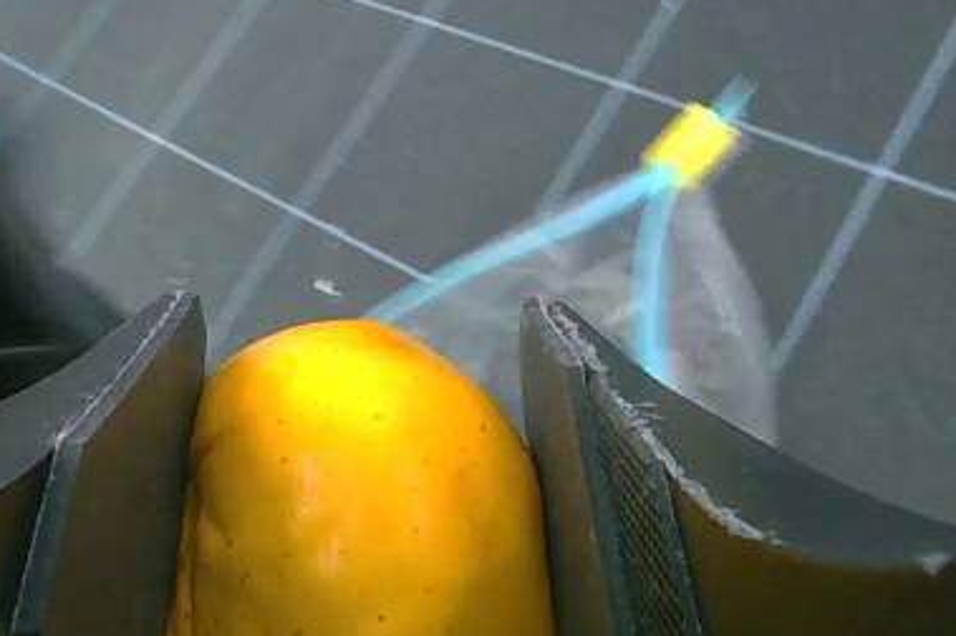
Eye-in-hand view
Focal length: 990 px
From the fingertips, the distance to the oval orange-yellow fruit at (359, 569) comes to 4.2 centimeters.
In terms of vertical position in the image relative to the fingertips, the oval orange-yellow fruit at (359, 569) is further down.
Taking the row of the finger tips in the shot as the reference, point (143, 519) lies below it.
